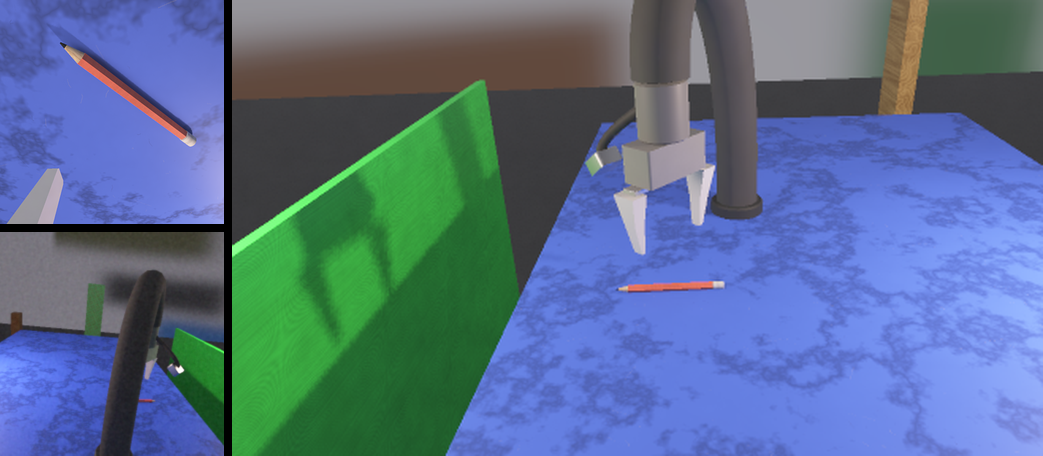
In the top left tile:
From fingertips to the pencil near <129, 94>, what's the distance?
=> approximately 69 mm
